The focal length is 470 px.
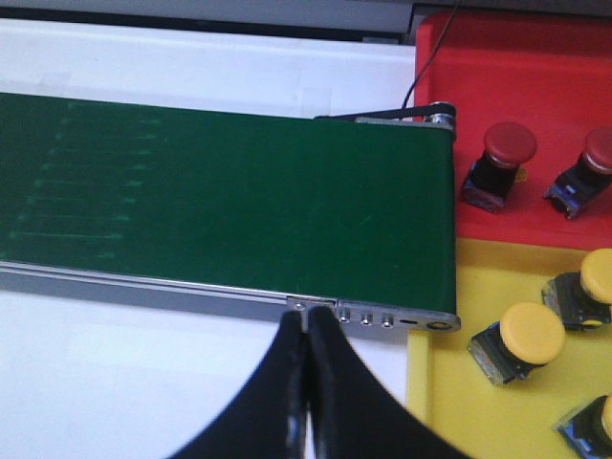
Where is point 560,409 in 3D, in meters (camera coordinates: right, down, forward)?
(0.175, 0.133, 0.329)

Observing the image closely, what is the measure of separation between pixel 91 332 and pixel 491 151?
0.340 metres

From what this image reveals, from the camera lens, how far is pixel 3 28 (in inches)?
21.90

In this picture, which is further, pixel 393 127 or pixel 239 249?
pixel 393 127

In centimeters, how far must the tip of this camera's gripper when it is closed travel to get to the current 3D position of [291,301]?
19.8

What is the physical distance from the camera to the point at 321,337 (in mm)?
96

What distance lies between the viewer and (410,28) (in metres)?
0.502

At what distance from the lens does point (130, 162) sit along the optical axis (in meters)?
0.366

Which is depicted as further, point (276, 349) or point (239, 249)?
point (239, 249)

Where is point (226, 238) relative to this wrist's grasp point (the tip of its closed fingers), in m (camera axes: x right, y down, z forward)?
(-0.060, -0.018, 0.214)

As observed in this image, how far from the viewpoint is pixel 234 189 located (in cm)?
35.0

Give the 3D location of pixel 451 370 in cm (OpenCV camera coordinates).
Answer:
(10.4, 11.1, 34.5)

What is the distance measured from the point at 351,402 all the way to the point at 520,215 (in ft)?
1.226

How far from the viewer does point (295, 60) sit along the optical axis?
50.8 cm

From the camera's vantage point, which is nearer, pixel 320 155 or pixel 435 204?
pixel 435 204

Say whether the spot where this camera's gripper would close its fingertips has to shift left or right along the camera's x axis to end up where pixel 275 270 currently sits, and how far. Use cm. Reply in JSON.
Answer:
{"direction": "left", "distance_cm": 2.3}

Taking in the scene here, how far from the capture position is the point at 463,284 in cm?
37.7

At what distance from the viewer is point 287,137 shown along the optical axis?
37.1 centimetres

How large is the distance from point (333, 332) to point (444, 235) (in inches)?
9.52

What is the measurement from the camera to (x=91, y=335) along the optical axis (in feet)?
1.229

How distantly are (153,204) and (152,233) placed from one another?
2.5cm

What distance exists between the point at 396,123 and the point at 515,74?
0.635 ft

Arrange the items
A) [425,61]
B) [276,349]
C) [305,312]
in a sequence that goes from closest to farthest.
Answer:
[276,349], [305,312], [425,61]

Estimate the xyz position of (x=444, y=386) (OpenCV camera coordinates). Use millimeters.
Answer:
(97, 121, 340)

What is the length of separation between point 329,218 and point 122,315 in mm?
189

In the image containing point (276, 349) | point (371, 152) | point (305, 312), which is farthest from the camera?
point (371, 152)

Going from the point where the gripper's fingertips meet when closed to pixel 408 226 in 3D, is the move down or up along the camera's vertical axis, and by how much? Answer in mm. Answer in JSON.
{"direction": "up", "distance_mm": 27}
